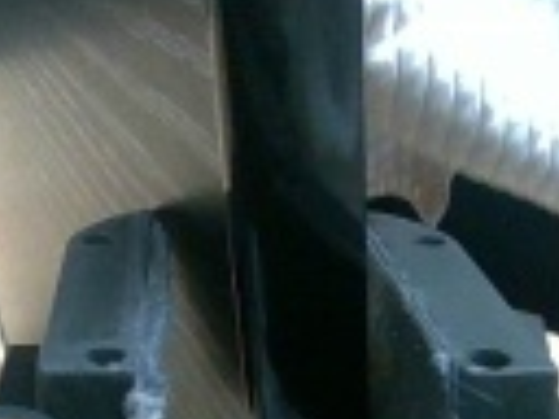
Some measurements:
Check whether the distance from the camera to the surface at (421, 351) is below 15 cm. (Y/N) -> Y
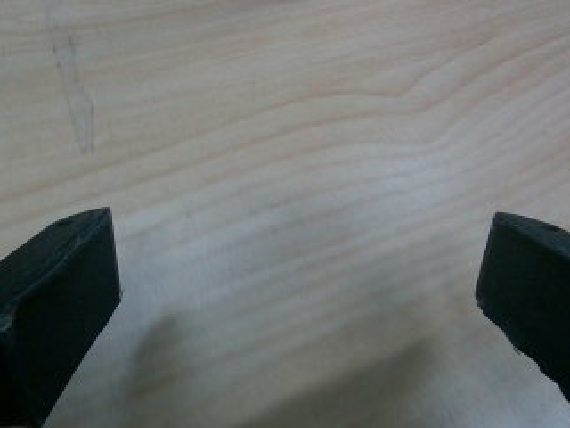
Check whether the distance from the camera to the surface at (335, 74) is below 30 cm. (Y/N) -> Y
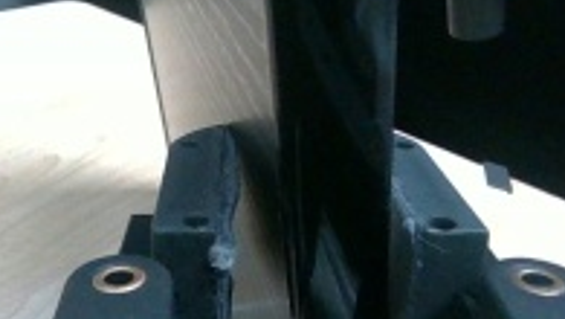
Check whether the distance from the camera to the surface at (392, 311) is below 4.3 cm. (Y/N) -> N
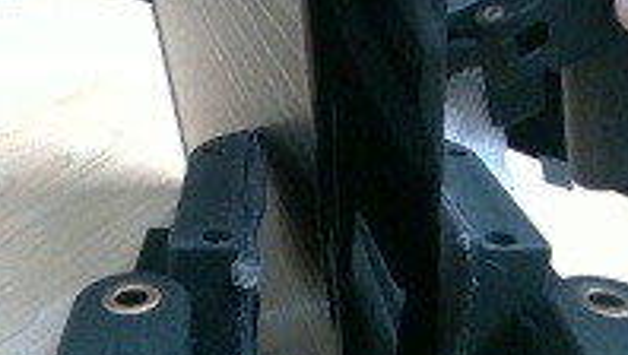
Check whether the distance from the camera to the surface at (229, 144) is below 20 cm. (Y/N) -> Y
